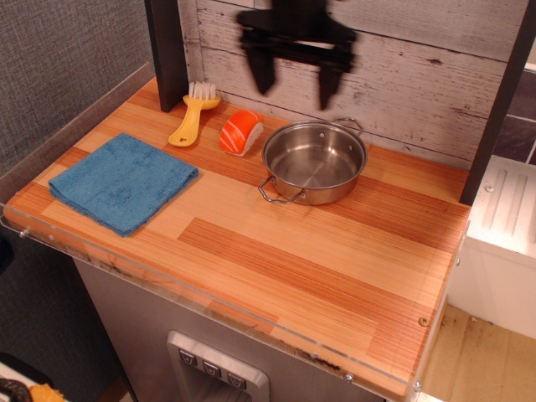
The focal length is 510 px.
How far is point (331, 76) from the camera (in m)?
0.388
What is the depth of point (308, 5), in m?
0.366
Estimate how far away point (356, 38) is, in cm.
36.9
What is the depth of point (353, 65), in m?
0.385
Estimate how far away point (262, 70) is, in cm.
42.3
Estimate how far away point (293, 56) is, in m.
0.403
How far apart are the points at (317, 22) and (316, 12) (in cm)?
0.7
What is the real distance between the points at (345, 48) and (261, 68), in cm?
7.7
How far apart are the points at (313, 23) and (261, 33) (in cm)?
4.7
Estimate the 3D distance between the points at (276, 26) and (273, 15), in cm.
0.9
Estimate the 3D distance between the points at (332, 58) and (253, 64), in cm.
7.0
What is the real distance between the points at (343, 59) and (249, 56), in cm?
7.7
